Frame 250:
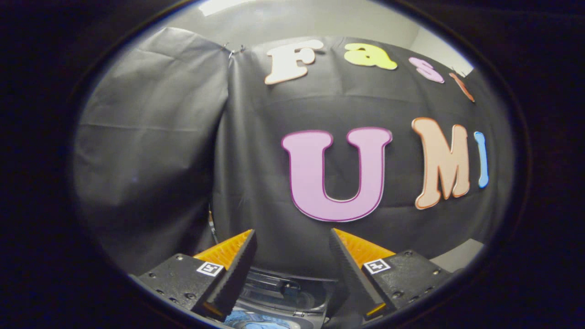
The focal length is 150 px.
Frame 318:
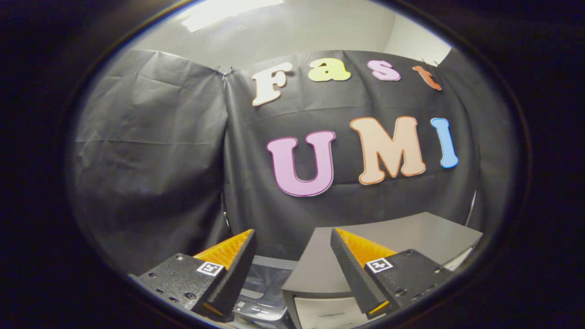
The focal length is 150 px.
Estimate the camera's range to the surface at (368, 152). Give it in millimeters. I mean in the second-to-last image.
339 mm

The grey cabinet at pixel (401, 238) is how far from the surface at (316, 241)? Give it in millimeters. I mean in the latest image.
202 mm

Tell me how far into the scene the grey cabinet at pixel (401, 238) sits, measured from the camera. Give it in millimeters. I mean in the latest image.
227 mm

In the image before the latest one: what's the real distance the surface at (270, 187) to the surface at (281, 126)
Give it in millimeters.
204 mm

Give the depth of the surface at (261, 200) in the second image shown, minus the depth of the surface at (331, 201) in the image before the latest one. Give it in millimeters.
84 mm

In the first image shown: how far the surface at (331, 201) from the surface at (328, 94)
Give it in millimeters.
344 mm

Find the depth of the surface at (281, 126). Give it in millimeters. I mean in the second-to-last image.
412 mm

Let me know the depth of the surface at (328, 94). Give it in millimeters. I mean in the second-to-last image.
376 mm

